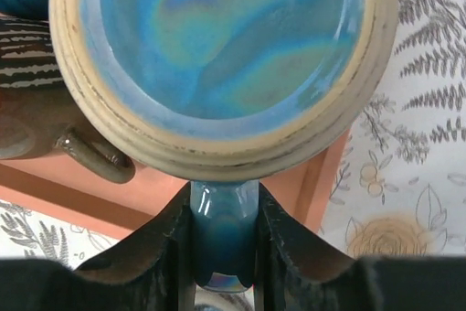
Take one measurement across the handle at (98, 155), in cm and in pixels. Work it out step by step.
Actual span ≈ 3.8 cm
Endpoints: (66, 131), (130, 179)
Span in the image = √((130 − 66)² + (179 − 131)²) = 80 px
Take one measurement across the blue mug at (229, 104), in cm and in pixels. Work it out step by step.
Actual span ≈ 7.0 cm
Endpoints: (78, 104), (365, 104)
Span in the image = 365 − 78 = 287 px
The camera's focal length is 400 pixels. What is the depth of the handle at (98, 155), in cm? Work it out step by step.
Distance = focal length × actual span / span in the image = 400 × 3.8 / 80 = 19.0 cm
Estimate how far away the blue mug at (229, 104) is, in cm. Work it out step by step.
Distance = focal length × actual span / span in the image = 400 × 7.0 / 287 = 9.8 cm
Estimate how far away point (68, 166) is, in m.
0.221
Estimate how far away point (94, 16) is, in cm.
9.3
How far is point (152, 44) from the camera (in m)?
0.095
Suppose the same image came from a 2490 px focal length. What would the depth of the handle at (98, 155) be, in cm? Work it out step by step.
Distance = focal length × actual span / span in the image = 2490 × 3.8 / 80 = 118.3 cm
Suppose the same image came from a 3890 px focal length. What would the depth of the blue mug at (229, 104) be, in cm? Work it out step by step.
Distance = focal length × actual span / span in the image = 3890 × 7.0 / 287 = 94.9 cm
